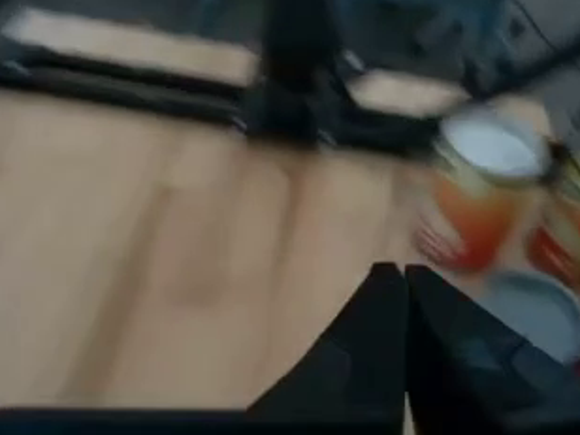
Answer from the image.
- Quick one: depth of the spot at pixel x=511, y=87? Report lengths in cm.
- The depth is 68.5 cm.
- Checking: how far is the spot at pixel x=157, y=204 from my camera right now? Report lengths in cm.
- The depth is 67.8 cm.
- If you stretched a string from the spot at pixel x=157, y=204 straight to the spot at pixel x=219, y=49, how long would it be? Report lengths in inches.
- 13.1 in
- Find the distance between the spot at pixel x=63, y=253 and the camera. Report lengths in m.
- Depth: 0.619 m.
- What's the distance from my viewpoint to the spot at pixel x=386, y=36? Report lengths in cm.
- Maybe 273.0 cm.
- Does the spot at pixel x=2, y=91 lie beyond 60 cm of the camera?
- yes
